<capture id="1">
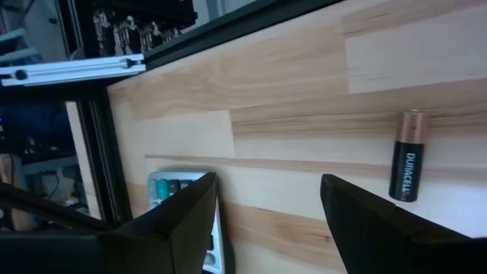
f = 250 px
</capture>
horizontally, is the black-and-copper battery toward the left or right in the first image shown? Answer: Right.
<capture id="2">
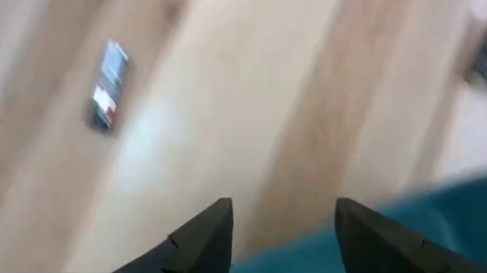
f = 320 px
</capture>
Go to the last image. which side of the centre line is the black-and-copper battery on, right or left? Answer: Left.
